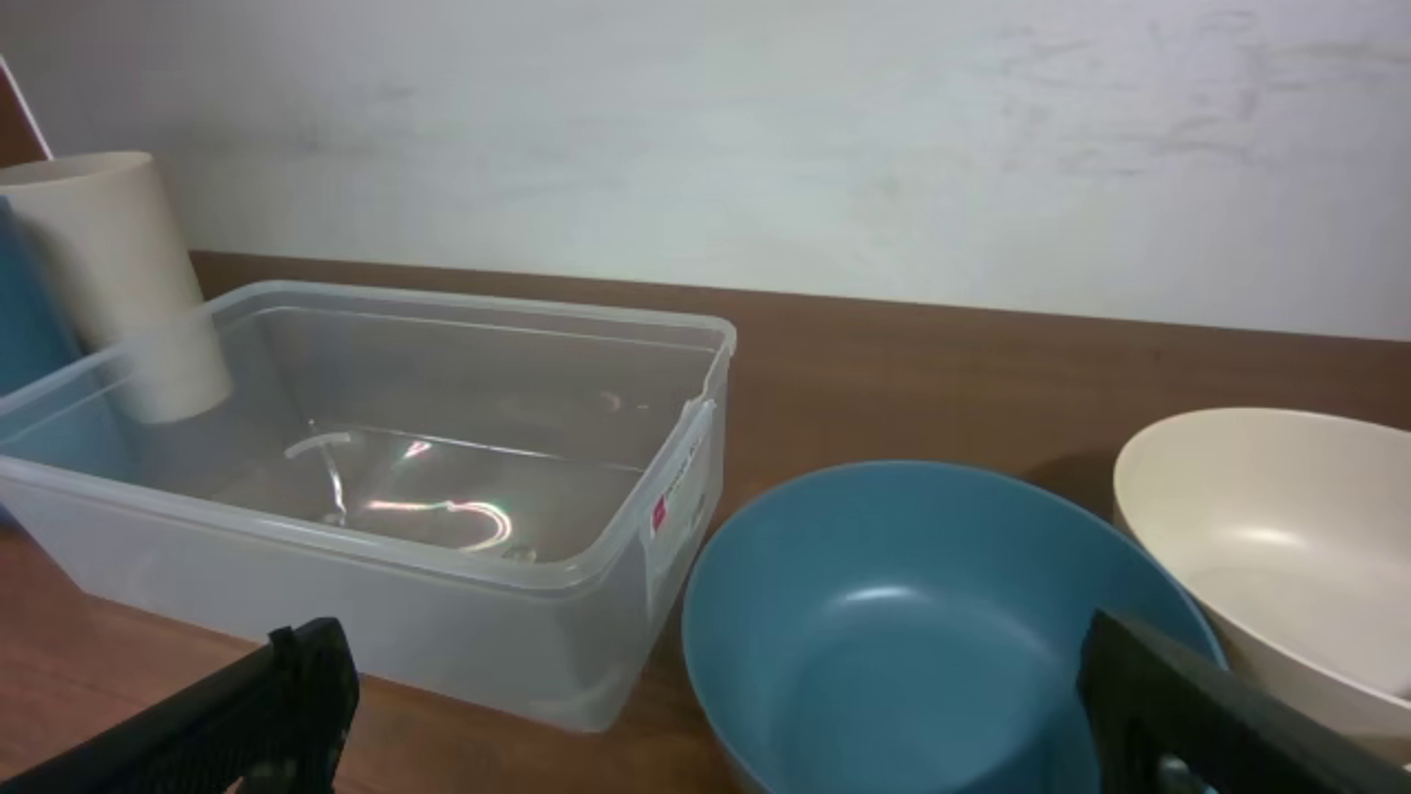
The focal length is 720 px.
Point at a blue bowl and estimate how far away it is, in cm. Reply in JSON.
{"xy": [898, 587], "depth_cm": 31.2}
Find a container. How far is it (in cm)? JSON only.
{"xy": [444, 477], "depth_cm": 42.4}
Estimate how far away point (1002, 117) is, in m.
0.518
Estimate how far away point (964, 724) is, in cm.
26.7
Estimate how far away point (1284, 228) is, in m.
0.499
